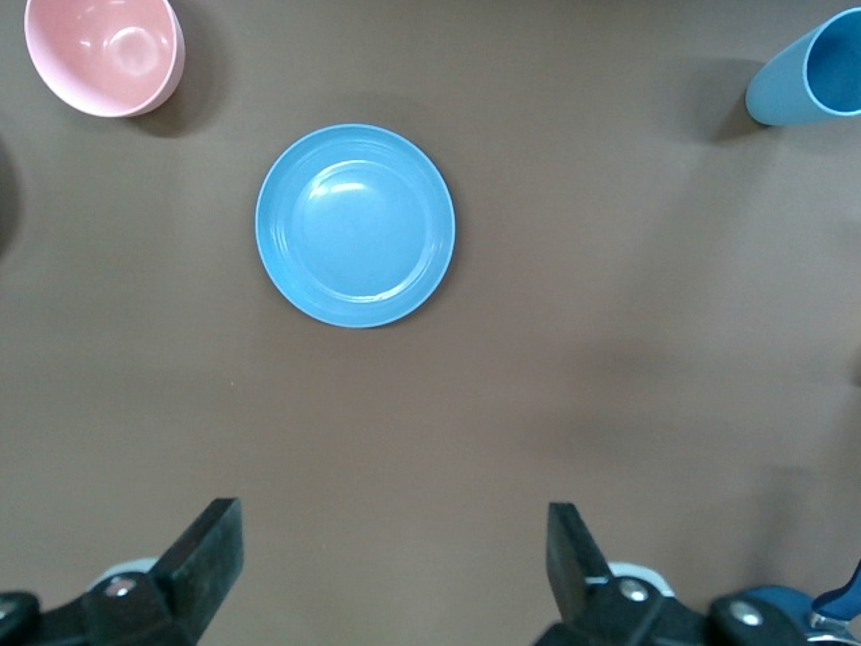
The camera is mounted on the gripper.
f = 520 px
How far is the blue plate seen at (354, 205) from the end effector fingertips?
The distance from the fingertips to the blue plate is 416 mm.
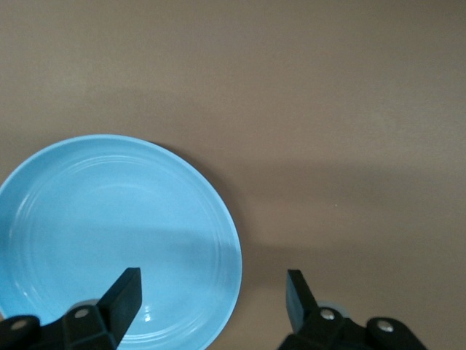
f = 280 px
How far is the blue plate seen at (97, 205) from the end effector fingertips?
The distance from the fingertips to the blue plate is 125 mm.
